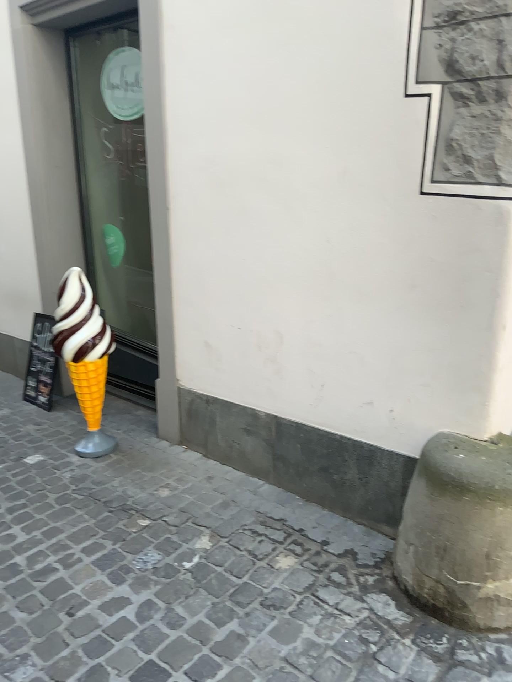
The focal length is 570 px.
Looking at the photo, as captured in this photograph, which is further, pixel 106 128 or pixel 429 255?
pixel 106 128

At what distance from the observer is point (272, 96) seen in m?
2.04

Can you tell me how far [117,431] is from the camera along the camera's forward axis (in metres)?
3.17

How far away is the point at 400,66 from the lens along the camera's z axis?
5.52 ft

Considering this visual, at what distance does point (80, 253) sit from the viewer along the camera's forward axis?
3.70 metres

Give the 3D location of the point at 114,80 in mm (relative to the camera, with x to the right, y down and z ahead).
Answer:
(-789, -1436, 3150)

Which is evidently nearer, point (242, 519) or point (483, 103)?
point (483, 103)

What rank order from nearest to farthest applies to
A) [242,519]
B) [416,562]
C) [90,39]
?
[416,562], [242,519], [90,39]

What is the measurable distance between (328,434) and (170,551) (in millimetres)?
728

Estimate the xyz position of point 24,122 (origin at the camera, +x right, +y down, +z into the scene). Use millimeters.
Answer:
(-1393, -1295, 3400)

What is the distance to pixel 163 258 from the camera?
8.79ft

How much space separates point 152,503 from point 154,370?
1.14 metres

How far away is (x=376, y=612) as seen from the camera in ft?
5.69

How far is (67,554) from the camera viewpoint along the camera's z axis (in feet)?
6.94

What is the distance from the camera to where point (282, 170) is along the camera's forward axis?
2078 mm

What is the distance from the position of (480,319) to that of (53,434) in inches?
96.3

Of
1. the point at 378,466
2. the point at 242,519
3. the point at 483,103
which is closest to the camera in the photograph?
the point at 483,103

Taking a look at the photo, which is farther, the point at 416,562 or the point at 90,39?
the point at 90,39

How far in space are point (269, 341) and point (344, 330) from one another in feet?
1.24

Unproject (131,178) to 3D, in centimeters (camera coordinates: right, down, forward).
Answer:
(-88, -112, 396)

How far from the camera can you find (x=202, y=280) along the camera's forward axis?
2.54m

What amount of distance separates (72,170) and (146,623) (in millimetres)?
2734

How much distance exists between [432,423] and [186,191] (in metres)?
1.42
